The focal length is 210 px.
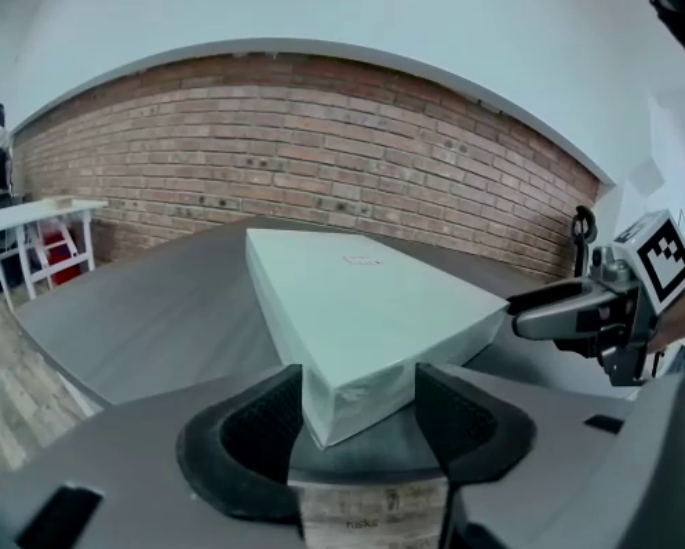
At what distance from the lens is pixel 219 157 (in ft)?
2.427

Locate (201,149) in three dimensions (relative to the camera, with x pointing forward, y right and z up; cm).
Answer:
(72.5, -61.5, 52.0)

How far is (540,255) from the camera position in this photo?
854 millimetres

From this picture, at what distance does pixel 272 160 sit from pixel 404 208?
57.1 cm

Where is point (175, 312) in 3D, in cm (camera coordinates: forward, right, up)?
(19.6, -18.1, -4.3)

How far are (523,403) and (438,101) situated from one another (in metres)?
1.006

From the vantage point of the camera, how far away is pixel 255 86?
0.632 m

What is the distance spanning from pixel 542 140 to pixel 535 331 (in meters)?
1.191

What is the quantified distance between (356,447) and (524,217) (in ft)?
3.883

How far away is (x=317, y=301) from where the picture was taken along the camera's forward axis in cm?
13.4

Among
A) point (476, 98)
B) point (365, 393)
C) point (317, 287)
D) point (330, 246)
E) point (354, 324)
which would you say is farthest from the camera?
point (476, 98)

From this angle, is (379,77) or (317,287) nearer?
(317,287)

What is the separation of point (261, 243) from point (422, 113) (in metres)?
0.848

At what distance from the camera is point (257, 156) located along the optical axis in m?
0.740

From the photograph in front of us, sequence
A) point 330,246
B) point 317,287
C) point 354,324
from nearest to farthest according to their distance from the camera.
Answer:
point 354,324 → point 317,287 → point 330,246

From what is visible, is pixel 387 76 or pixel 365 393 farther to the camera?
pixel 387 76

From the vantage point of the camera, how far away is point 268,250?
0.202m

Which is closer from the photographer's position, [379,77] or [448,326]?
[448,326]

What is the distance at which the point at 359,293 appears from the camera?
14.7 cm

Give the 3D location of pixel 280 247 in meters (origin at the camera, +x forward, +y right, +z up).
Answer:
(0.216, -0.066, 0.028)

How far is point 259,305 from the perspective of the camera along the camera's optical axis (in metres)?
0.241

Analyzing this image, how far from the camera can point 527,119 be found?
1.797 ft

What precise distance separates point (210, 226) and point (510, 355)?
1.074 m
